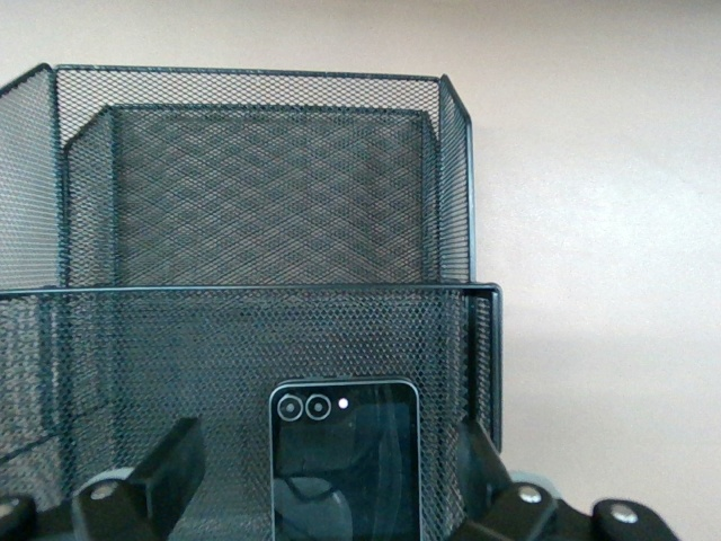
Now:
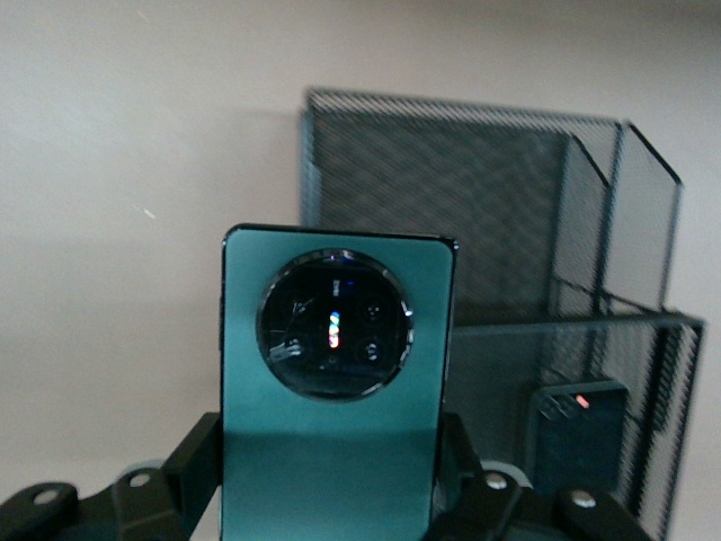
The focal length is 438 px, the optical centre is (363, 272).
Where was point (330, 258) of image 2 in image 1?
moved
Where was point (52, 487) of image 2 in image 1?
on the gripper
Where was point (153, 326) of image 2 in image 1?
out of view
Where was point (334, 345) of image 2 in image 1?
out of view
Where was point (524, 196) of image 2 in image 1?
[372, 180]
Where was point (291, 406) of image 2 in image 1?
out of view
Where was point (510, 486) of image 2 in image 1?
on the gripper
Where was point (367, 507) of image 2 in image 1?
out of view
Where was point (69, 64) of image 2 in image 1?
out of view
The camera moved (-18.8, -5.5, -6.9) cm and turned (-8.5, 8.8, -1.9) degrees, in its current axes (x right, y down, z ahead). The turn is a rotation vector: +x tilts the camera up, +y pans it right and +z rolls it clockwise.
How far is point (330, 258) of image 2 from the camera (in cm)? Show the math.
Match in image 1: it moved, so can't triangulate
Estimated depth ≈ 12.7 cm
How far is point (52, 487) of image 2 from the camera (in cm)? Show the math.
Match in image 1: it moves with the camera, so can't triangulate
Estimated depth ≈ 10.5 cm
